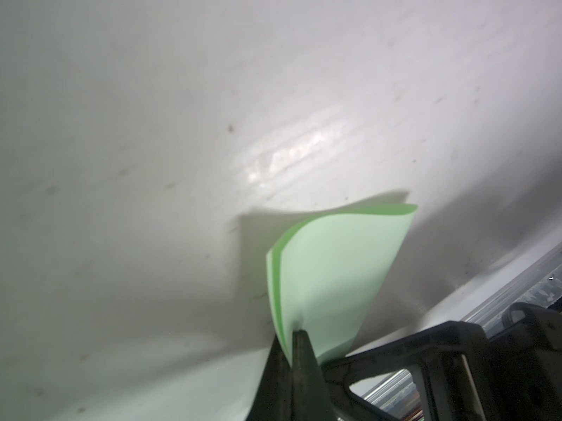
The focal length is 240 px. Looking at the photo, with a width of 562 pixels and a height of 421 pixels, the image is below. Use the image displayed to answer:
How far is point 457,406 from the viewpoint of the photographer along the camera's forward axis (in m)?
0.12

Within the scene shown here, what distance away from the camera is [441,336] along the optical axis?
133 mm

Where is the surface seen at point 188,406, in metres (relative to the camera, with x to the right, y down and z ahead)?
(-0.038, 0.076, 0.101)

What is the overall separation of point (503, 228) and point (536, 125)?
0.08 metres

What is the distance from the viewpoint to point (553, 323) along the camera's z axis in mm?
111

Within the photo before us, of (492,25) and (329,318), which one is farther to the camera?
(329,318)

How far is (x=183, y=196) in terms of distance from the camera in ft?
0.16

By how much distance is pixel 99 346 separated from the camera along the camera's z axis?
6.5 cm

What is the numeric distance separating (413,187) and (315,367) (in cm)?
6.2

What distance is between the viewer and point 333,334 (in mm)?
120

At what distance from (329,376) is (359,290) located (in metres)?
0.07

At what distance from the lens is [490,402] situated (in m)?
0.11

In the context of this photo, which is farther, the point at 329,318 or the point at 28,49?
the point at 329,318

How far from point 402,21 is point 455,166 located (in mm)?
53

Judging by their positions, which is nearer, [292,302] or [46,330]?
[46,330]

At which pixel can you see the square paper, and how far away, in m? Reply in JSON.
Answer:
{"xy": [341, 269], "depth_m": 0.089}

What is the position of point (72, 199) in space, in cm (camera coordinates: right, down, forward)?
(-3.6, -0.2, 4.3)

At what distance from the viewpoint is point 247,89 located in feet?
0.14
